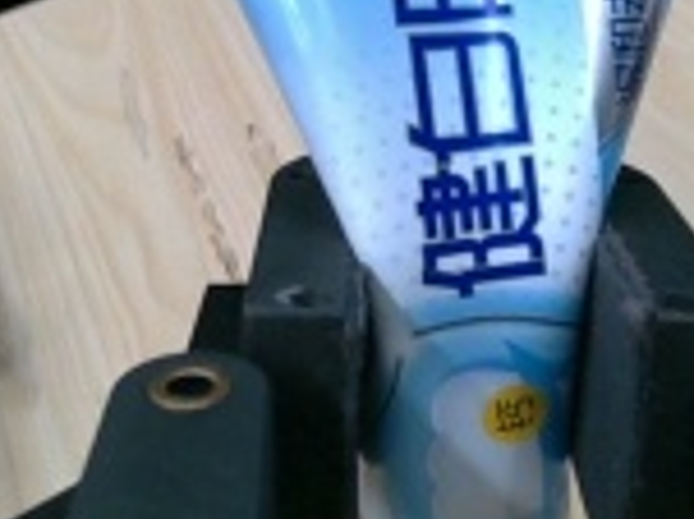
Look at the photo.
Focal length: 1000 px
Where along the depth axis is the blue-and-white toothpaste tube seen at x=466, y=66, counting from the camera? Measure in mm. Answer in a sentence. The estimated depth of the blue-and-white toothpaste tube seen at x=466, y=66 from the camera is 82 millimetres.
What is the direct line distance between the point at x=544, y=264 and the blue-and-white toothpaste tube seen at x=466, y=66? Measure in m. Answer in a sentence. As the crow flies, the point at x=544, y=264 to the blue-and-white toothpaste tube seen at x=466, y=66 is 0.018 metres.
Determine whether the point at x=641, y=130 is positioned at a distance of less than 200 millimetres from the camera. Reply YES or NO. NO.
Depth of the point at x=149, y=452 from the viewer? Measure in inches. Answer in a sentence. The point at x=149, y=452 sits 2.5 inches from the camera.
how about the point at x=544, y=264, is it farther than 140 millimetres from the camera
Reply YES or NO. NO.
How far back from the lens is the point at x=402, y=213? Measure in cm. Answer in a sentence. The point at x=402, y=213 lies at roughly 8.3 centimetres from the camera.
